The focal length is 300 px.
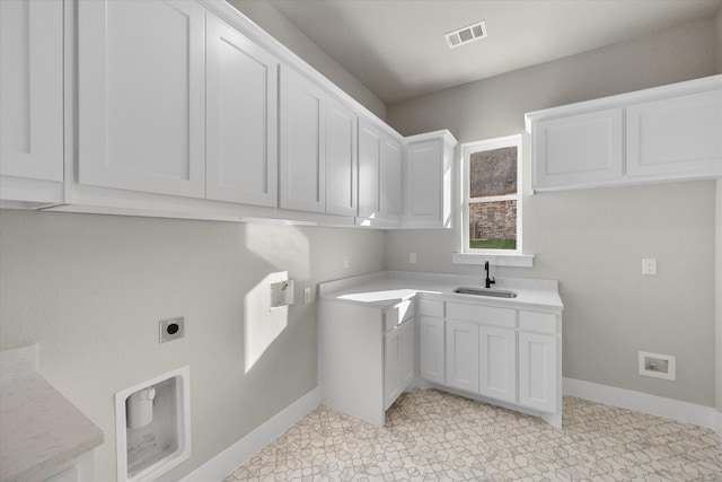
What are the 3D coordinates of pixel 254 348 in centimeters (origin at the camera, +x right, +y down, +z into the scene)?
(-68, 68, 192)

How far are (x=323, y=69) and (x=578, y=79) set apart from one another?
218cm

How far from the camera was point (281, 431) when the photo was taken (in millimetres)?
2098

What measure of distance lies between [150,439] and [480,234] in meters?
2.94

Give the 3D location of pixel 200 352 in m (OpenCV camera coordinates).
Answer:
(-0.86, 0.60, 1.62)

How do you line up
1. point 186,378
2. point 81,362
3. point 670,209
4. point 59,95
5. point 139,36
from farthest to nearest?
1. point 670,209
2. point 186,378
3. point 81,362
4. point 139,36
5. point 59,95

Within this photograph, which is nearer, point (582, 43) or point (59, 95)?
point (59, 95)

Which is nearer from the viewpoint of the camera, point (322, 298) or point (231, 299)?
point (231, 299)

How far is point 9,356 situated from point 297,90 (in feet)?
5.33

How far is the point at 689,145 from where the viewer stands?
196cm

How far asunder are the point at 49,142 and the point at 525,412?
3017 millimetres

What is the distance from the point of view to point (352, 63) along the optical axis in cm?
275

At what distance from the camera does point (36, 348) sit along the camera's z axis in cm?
109

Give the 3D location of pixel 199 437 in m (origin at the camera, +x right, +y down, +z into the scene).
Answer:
(-0.86, 1.05, 1.61)

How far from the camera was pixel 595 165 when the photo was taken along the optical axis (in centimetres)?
222

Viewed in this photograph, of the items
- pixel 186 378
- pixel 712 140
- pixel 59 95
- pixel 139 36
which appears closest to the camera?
pixel 59 95

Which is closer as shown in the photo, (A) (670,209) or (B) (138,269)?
(B) (138,269)

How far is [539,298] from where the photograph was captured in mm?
2328

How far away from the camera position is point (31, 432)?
1.99 ft

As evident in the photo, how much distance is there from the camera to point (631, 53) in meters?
2.41

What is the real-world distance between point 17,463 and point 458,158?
3.26 metres

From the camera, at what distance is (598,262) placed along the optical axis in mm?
2494

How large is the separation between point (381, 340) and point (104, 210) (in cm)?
171
